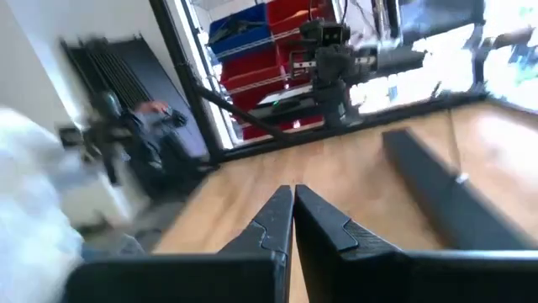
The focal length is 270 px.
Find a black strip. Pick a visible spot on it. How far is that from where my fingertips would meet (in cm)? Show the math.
Where the fingertips would meet: pixel (297, 199), depth ≈ 10.9 cm
Black strip: pixel (475, 230), depth ≈ 28.0 cm
Forward = object depth - fingertip depth = 28.0 - 10.9 = 17.1 cm
Right of the fingertips ≈ 20.1 cm
Down from the fingertips ≈ 6.2 cm
Distance = √(forward² + right² + down²) = √(17.1² + 20.1² + 6.2²) = 27.1 cm
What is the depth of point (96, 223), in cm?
271.9
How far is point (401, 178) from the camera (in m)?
0.448
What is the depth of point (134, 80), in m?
2.426
